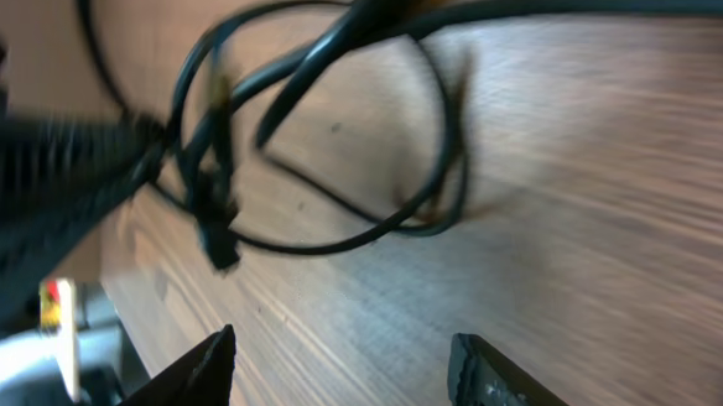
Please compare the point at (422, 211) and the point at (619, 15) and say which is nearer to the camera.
point at (619, 15)
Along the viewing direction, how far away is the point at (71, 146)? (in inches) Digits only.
4.8
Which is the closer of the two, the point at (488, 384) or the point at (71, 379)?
point at (488, 384)
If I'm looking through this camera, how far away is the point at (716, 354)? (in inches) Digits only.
4.8
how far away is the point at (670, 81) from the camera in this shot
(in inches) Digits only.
4.9
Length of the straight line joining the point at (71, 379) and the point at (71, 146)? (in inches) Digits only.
89.9
